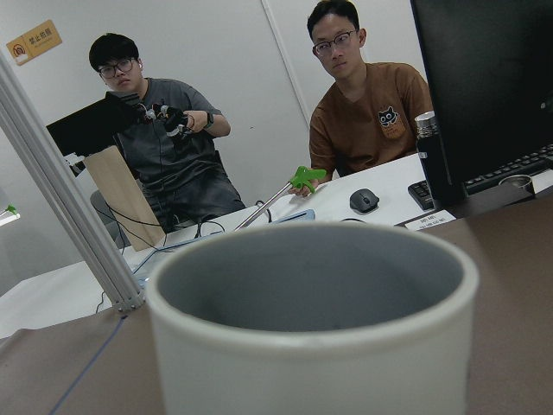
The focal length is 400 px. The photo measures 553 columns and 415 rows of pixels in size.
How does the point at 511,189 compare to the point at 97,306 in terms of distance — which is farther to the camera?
the point at 97,306

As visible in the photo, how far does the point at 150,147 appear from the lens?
5.953 feet

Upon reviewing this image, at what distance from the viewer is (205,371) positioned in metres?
0.082

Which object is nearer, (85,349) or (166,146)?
(85,349)

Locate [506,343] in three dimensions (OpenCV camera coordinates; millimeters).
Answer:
(229, 138, 399)

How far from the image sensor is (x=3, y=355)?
2.874 feet

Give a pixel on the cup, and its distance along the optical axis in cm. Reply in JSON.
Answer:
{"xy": [319, 347], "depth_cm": 7.6}

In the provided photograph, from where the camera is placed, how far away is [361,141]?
154.0cm

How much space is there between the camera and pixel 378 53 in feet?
7.720

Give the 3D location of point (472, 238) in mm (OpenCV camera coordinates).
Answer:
(281, 46, 577)

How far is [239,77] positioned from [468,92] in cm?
204.2

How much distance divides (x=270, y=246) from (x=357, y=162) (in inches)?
58.64

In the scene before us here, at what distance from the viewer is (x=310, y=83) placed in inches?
96.55

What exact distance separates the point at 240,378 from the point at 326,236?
67 mm

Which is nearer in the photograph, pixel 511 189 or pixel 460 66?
pixel 460 66

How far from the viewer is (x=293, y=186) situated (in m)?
1.250

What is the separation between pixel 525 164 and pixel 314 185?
652mm

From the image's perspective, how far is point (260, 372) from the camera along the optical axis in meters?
0.078
